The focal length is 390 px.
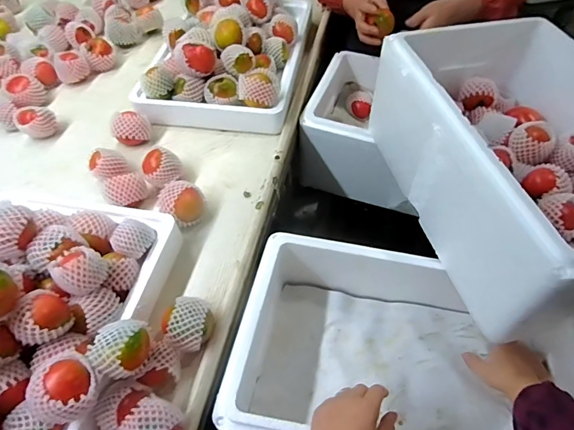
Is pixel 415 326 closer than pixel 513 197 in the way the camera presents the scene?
No

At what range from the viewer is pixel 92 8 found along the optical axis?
106.7 centimetres

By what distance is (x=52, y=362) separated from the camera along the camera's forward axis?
416 millimetres

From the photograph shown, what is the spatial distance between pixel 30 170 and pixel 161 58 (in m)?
0.357

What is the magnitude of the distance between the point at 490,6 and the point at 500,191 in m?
0.681

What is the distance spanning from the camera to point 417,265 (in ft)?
1.882

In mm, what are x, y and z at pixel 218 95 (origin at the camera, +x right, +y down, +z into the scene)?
(-128, -226, 779)

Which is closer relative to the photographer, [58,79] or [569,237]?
[569,237]

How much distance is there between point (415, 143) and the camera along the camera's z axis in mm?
585

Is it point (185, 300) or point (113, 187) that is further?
point (113, 187)

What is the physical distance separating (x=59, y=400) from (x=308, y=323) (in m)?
0.375

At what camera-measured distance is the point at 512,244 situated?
0.414 metres

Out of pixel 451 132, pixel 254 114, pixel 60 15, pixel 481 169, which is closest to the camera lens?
pixel 481 169

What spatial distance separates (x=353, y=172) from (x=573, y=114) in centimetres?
39.1

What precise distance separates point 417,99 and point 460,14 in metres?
0.480

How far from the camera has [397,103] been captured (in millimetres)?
622

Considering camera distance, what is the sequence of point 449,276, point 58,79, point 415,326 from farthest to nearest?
1. point 58,79
2. point 415,326
3. point 449,276

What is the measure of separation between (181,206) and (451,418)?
1.700 feet

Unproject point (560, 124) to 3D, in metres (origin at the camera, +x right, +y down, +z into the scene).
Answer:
(0.461, -0.151, 0.639)

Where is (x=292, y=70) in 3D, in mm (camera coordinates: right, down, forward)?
(15, -301, 849)

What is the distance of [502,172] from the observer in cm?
42.6

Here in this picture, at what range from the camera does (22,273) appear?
0.491 metres

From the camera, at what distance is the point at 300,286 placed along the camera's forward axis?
678 mm
